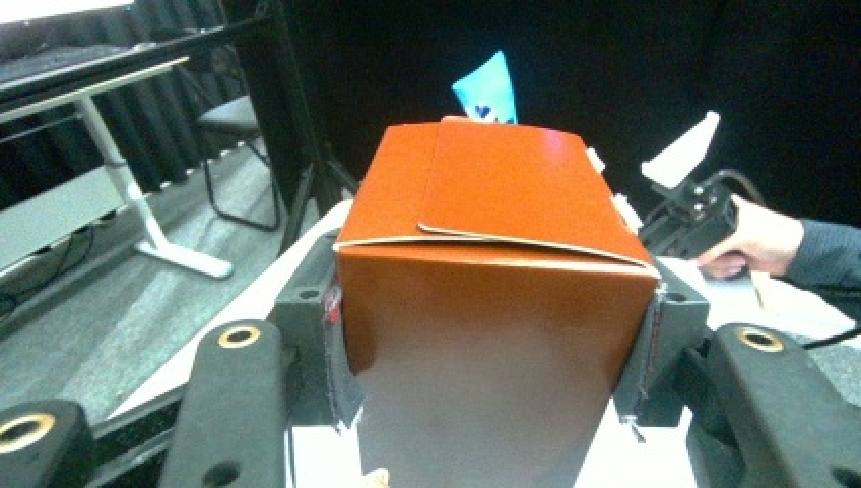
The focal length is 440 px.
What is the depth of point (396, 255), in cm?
7.5
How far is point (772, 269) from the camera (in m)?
0.45
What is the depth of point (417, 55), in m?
1.31
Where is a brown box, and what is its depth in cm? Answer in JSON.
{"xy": [498, 273], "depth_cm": 7.5}
